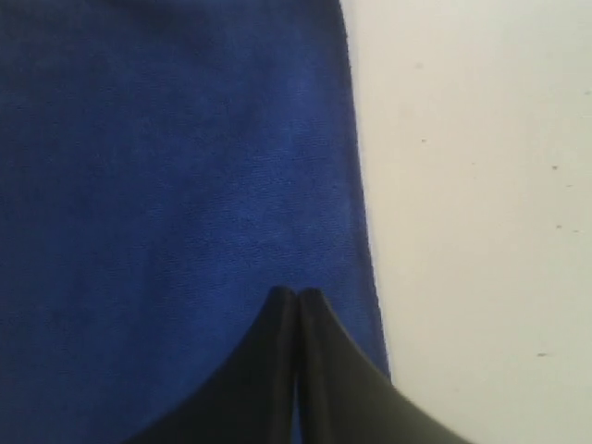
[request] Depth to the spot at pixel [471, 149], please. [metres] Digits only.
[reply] 0.213
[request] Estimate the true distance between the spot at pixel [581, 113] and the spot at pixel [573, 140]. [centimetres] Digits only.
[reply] 1.3
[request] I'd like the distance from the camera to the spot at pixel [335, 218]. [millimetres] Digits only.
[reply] 208
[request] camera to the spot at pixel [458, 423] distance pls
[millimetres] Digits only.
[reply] 208
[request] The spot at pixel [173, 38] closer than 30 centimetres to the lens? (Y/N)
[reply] Y.
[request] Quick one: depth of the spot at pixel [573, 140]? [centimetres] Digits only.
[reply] 21.5
